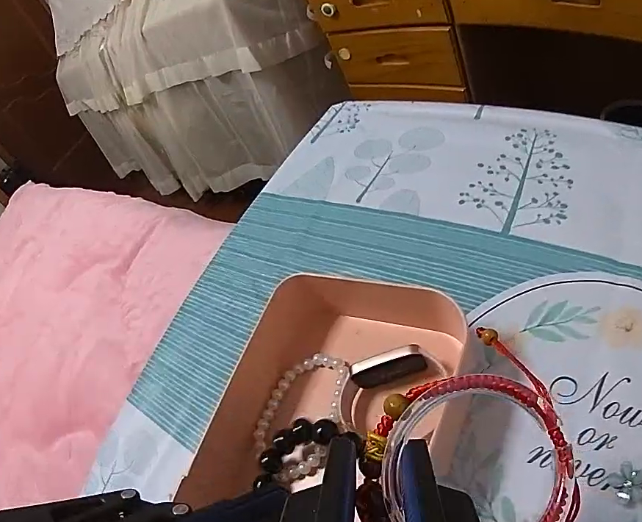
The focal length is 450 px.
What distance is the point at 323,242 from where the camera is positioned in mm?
363

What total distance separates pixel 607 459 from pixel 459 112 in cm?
33.3

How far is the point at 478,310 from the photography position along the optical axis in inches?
10.45

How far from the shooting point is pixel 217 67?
3.757 feet

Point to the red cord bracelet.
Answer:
[490,449]

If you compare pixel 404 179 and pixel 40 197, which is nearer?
pixel 404 179

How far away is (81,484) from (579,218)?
642 mm

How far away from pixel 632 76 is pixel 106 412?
3.299 ft

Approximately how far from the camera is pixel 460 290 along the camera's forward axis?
0.280 meters

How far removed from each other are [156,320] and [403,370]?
451 mm

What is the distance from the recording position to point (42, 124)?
260.9 centimetres

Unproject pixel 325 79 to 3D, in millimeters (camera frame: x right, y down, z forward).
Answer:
(2, -501, 1172)

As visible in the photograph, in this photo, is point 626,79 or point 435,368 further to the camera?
point 626,79

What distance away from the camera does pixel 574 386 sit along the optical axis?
210 mm

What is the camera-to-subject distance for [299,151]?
18.42 inches

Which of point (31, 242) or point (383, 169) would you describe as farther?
point (31, 242)

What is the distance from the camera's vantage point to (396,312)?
27.0 cm

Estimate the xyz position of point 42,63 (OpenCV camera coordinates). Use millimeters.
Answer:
(-1921, -1443, 2464)
